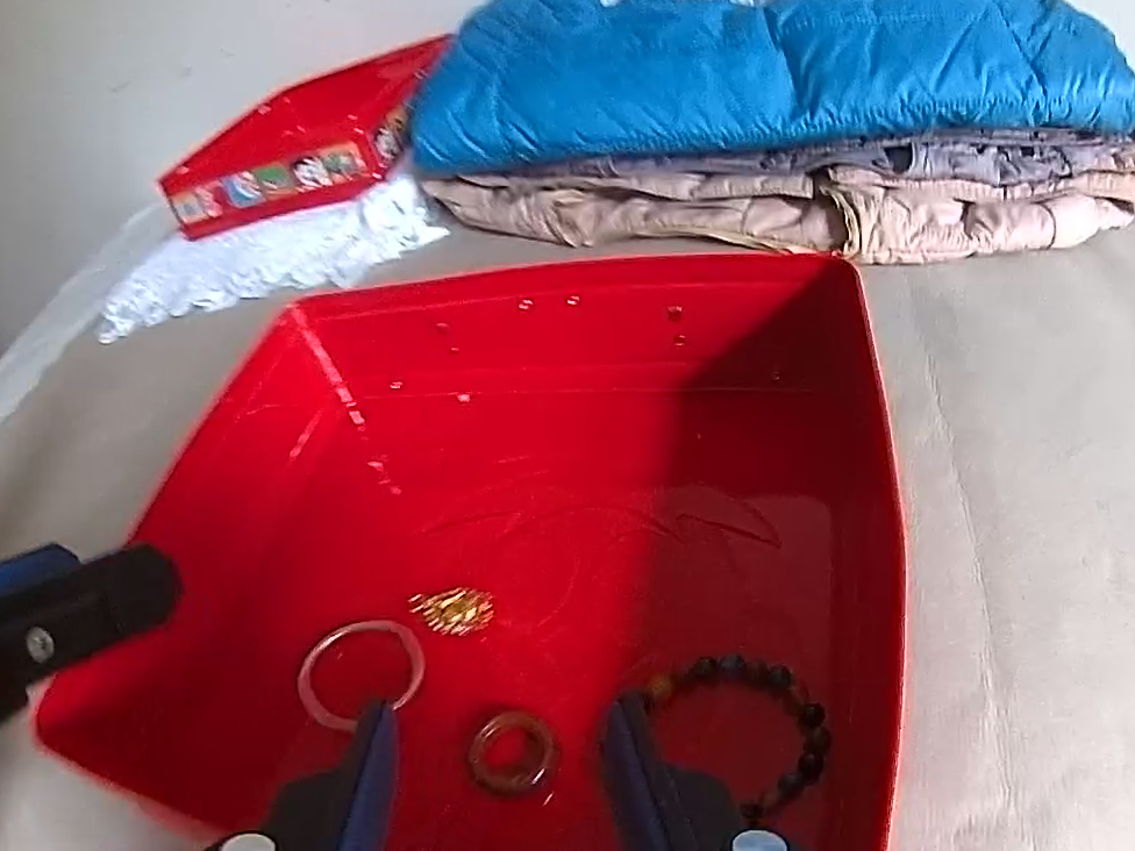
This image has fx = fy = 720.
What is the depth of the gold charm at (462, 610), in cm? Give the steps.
Physical size ≈ 2.8 cm
Opposite edges: (421, 619), (492, 604)
Size in pixels = sqrt((492 - 421)^2 + (619 - 604)^2) = 73 px
Depth = focal length * physical size / size in pixels = 720 * 2.8 / 73 = 27.6 cm
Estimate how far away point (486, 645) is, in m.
0.250
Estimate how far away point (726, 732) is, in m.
0.203
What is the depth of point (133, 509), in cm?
37.0
